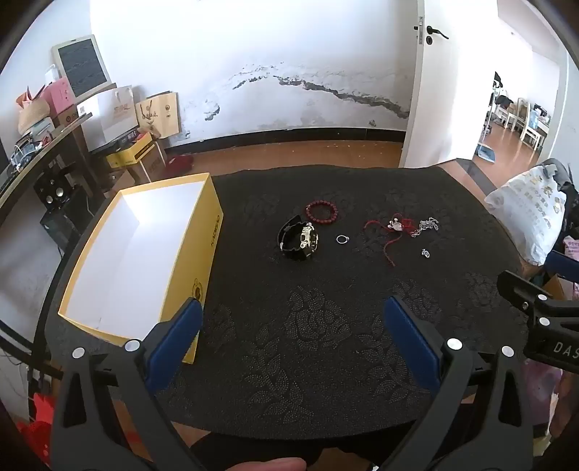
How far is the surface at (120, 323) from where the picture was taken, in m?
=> The camera is 0.294 meters from the surface at (120, 323).
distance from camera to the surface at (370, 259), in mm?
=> I'd say 365 millimeters.
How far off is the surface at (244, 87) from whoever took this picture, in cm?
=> The surface at (244, 87) sits about 129.5 centimeters away.
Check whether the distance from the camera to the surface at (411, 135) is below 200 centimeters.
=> Yes
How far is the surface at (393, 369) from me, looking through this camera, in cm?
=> I'd estimate 24.0 centimeters.
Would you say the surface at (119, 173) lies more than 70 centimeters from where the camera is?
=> Yes
